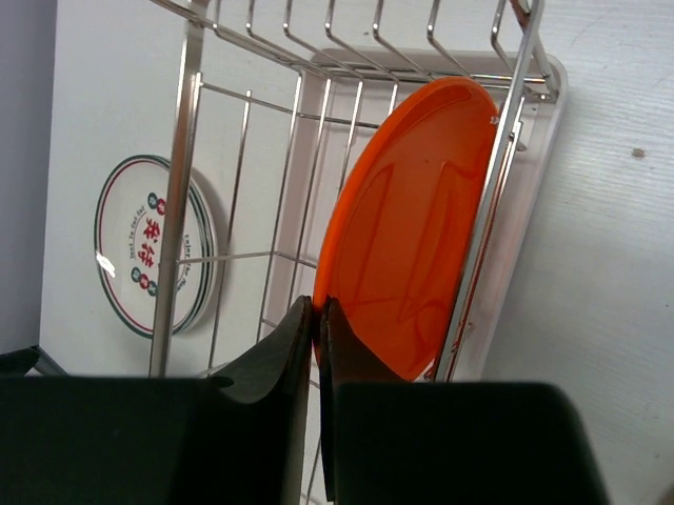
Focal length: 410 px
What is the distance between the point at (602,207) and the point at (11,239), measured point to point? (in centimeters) It comes to 79.2 cm.
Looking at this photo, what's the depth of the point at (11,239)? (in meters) Roughly 0.650 m from the viewpoint.
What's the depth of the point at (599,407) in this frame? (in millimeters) About 256 mm.
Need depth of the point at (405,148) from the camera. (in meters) Around 0.168 m.
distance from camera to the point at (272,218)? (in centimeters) About 38.5 cm.
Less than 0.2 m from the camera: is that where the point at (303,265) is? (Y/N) N.
